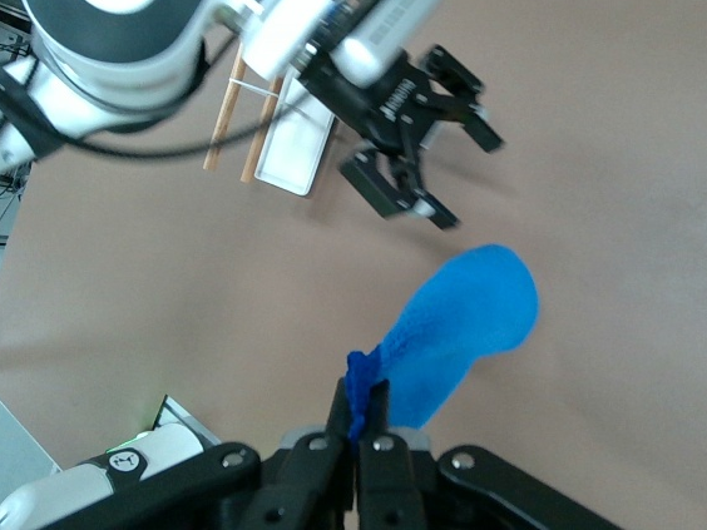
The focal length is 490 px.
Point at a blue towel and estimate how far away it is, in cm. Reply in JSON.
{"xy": [476, 310], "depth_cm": 19.8}
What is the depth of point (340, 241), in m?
0.68
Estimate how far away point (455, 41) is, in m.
0.63
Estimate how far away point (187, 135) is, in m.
0.83
